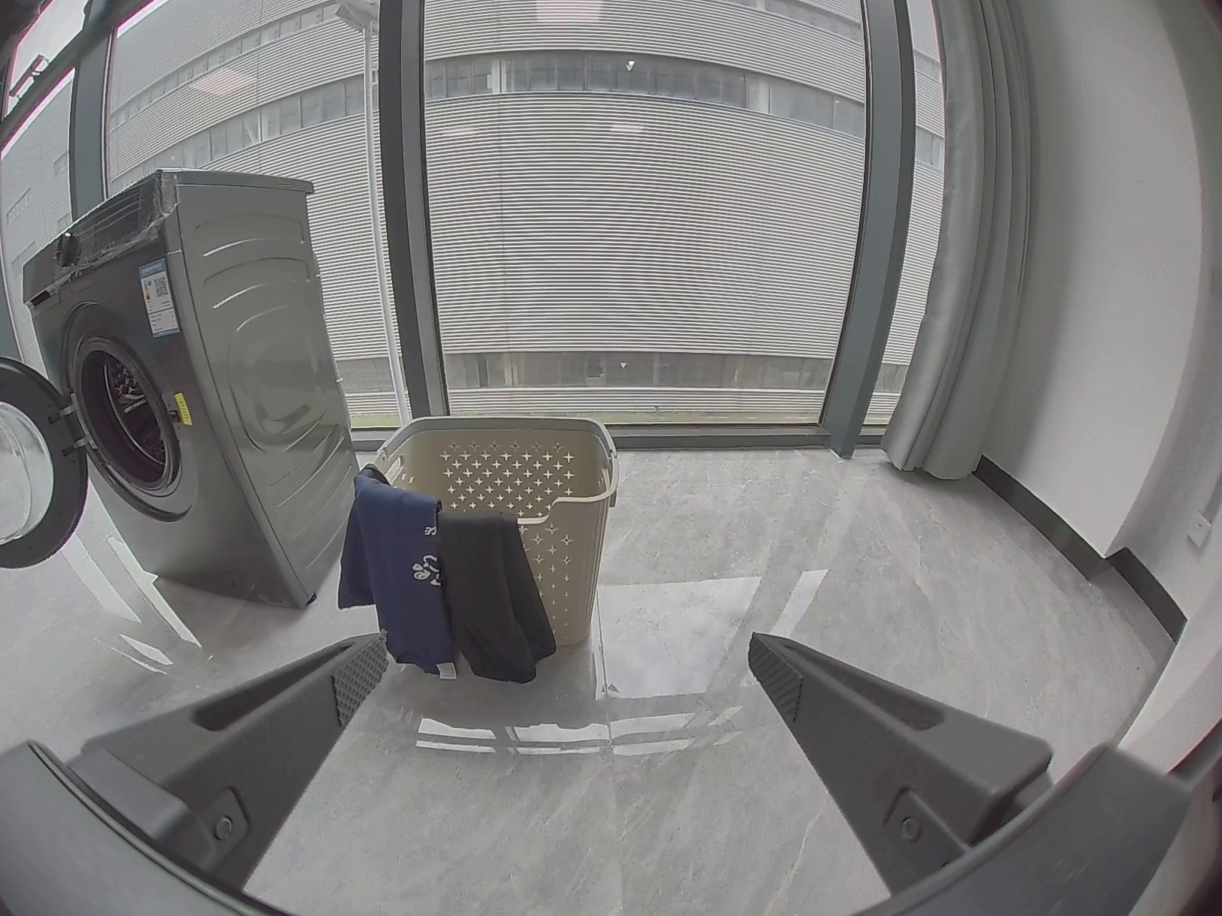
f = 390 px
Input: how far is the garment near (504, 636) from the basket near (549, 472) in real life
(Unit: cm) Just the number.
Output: 32.4
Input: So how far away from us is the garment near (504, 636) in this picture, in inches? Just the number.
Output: 21.0
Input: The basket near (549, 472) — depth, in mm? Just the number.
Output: 758
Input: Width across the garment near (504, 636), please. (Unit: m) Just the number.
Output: 0.130
